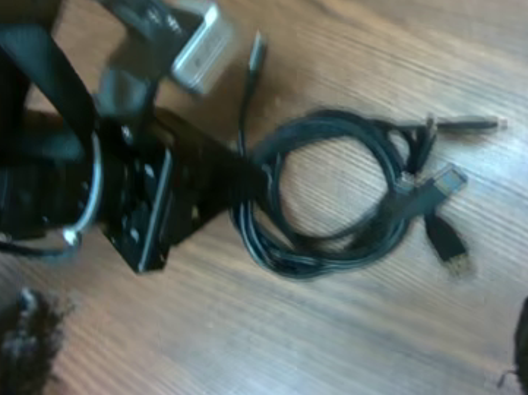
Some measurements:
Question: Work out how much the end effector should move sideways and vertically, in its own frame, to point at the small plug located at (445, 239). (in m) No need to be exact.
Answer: 0.09 right, 0.10 down

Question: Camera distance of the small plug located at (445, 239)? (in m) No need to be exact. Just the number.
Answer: 0.29

